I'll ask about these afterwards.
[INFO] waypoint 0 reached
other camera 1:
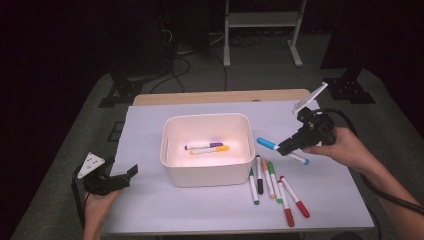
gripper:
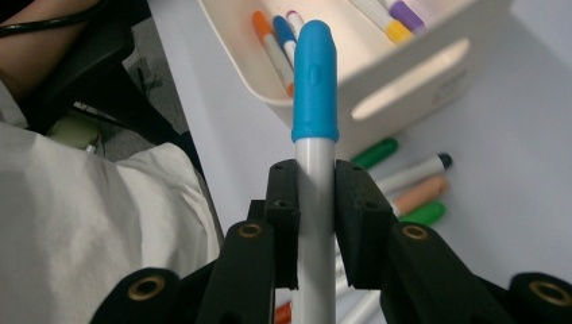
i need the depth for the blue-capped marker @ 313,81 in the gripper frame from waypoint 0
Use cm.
roughly 10.2 cm
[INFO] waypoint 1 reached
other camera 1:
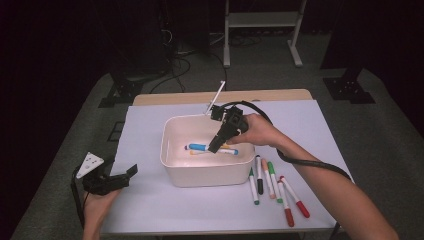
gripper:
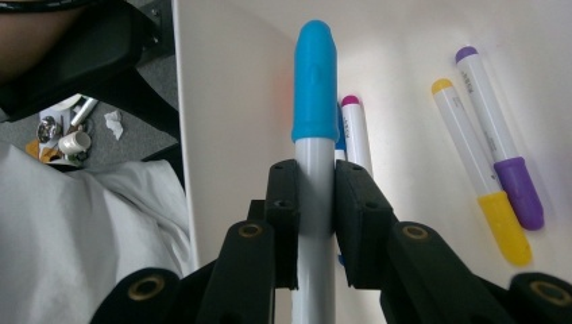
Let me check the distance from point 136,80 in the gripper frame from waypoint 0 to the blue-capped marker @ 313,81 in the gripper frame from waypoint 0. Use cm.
roughly 159.2 cm
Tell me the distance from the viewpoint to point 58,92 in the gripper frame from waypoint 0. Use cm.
roughly 43.3 cm
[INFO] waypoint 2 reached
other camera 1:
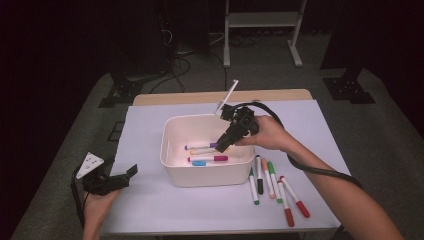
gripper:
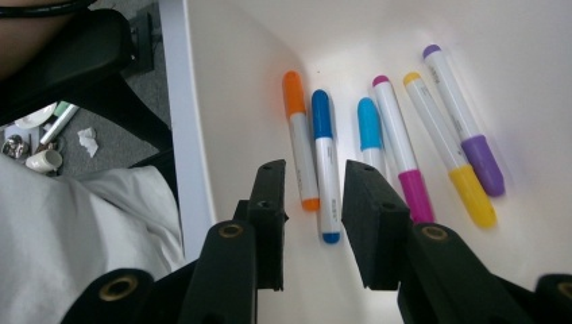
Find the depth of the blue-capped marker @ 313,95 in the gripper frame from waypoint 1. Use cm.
roughly 10.7 cm
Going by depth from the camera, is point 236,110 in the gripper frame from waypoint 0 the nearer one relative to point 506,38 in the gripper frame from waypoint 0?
nope
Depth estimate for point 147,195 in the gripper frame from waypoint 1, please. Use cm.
roughly 40.8 cm
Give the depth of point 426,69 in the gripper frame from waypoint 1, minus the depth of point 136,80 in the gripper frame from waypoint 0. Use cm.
-122.5 cm
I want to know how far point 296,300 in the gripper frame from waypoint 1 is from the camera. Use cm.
roughly 9.3 cm
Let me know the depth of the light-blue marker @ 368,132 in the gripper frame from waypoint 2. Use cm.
roughly 24.5 cm
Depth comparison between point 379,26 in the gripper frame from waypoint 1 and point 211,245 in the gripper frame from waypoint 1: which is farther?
point 379,26 in the gripper frame from waypoint 1
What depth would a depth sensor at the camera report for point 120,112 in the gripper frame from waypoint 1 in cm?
roughly 129.9 cm
